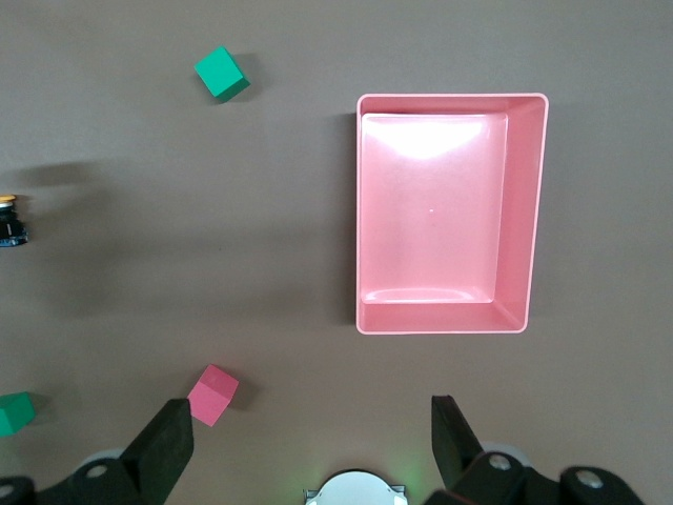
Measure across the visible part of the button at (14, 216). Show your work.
True size: about 8.0 cm
Opposite edges: (14, 195), (14, 246)
Size in the image = 246 - 195 = 51 px
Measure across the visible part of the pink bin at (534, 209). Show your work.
True size: about 25.6 cm
Opposite edges: (357, 214), (537, 214)
Size in the image = 537 - 357 = 180 px
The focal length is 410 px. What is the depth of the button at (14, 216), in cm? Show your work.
Distance = focal length * true size / size in the image = 410 * 8.0 / 51 = 64.3 cm
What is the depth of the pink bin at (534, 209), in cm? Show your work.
Distance = focal length * true size / size in the image = 410 * 25.6 / 180 = 58.3 cm
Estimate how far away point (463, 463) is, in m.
0.11
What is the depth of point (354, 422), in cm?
72.4
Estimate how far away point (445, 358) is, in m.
0.69
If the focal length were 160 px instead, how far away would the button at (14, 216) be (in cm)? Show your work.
Distance = focal length * true size / size in the image = 160 * 8.0 / 51 = 25.1 cm
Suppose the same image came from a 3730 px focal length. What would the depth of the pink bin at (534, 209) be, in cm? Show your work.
Distance = focal length * true size / size in the image = 3730 * 25.6 / 180 = 530.5 cm
